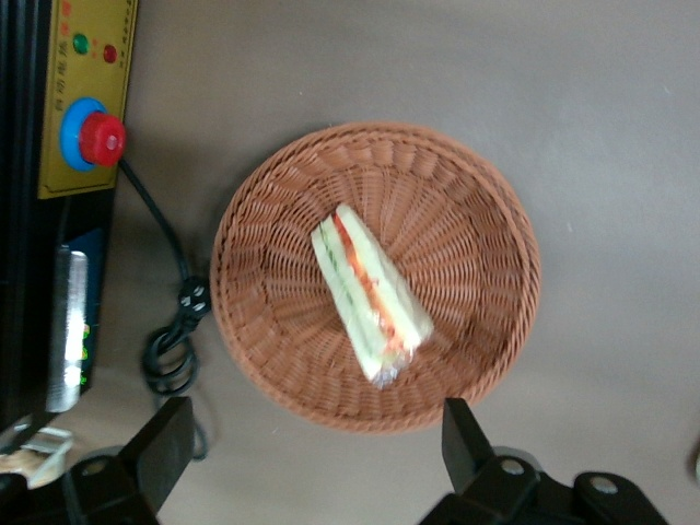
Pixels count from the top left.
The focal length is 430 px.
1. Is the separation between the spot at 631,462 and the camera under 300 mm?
No.
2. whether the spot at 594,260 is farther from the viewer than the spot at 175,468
Yes.
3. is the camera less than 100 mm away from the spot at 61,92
No.
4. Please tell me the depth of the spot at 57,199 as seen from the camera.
314 mm.
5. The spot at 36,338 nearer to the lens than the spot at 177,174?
Yes.
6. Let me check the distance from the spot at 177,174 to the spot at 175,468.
333 mm.
